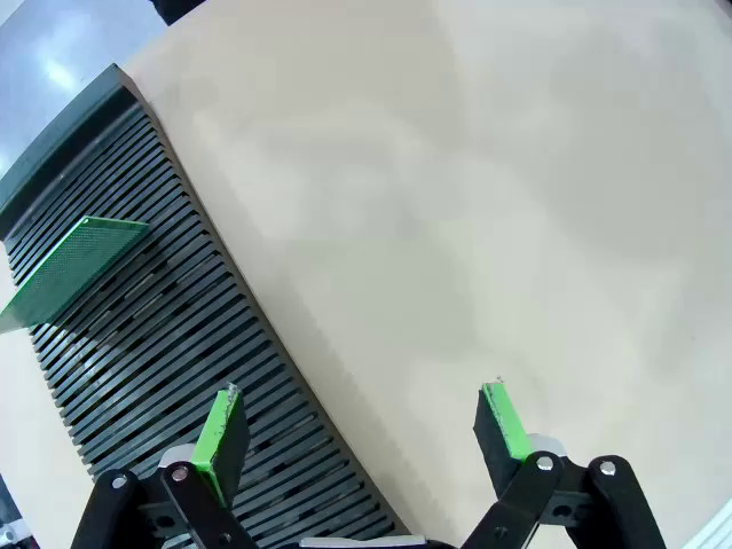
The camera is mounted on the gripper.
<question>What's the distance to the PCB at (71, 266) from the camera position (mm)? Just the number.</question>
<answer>209</answer>
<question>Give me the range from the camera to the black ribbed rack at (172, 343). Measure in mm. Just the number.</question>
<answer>235</answer>
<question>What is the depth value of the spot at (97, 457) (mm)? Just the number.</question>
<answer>229</answer>
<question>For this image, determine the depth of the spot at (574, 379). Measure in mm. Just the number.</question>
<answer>230</answer>
